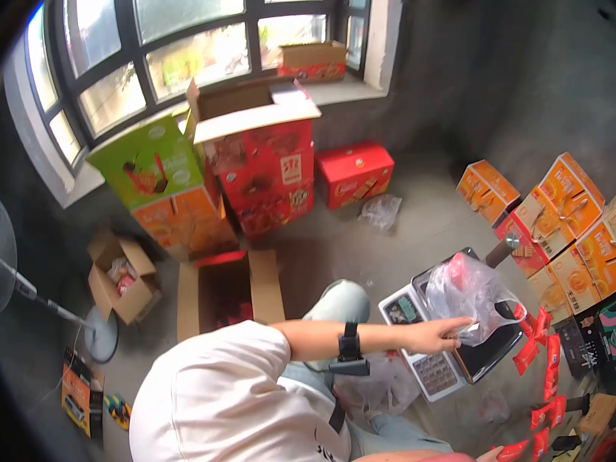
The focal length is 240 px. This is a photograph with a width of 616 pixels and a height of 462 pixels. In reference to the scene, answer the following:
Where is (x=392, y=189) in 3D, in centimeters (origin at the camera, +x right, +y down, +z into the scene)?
(56.3, -28.0, 150.3)

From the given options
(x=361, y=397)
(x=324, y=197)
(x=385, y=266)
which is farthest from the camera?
(x=324, y=197)

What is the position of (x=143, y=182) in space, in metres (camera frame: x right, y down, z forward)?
(-0.653, -0.182, 0.757)

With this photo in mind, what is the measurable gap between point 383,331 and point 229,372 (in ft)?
0.892

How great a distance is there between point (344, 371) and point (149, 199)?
94.8 centimetres

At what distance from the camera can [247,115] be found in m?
0.710

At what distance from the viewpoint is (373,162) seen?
4.257 ft

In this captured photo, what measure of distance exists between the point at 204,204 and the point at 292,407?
91.3 centimetres

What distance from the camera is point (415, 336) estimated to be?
0.338 m

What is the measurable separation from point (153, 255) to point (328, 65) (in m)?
1.569

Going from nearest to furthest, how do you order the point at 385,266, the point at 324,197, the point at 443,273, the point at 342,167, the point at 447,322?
the point at 447,322 → the point at 443,273 → the point at 385,266 → the point at 342,167 → the point at 324,197

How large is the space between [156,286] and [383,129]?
1621 mm

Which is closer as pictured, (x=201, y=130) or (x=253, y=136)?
(x=201, y=130)

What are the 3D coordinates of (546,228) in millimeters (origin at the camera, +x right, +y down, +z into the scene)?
(1364, -3, 835)

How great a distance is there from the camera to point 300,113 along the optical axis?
70.6 centimetres

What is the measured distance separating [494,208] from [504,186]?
215 millimetres

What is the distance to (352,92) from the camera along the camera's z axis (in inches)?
49.00

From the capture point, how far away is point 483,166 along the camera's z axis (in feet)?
4.131

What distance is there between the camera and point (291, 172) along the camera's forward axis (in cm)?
107.5

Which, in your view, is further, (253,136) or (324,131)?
(324,131)

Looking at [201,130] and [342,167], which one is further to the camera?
[342,167]

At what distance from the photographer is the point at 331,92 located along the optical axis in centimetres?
130.0

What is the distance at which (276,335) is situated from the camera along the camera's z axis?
1.199 feet
